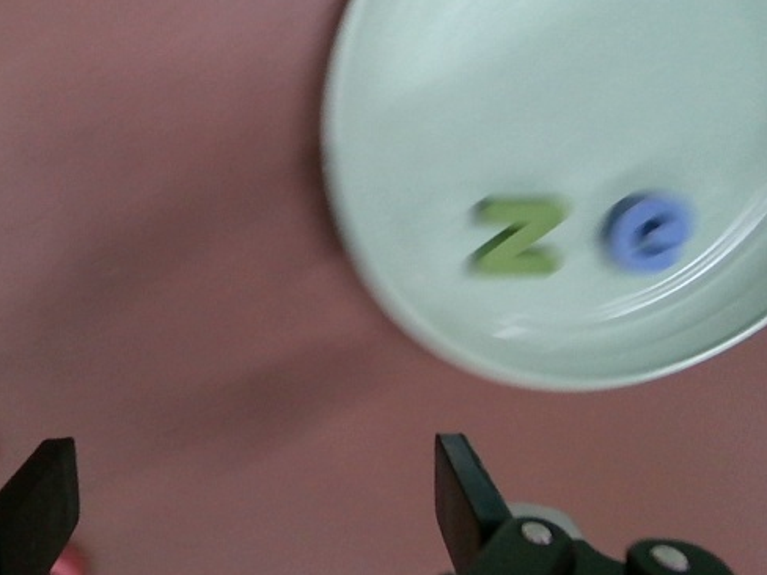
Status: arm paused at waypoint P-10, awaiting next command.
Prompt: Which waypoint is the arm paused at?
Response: P-10

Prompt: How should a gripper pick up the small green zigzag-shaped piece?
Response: Pinch it gently by its sides

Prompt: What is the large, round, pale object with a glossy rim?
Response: A plate

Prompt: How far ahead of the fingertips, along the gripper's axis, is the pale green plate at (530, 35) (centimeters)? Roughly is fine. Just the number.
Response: 6

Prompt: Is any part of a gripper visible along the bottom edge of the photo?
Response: Yes, dark gripper fingers

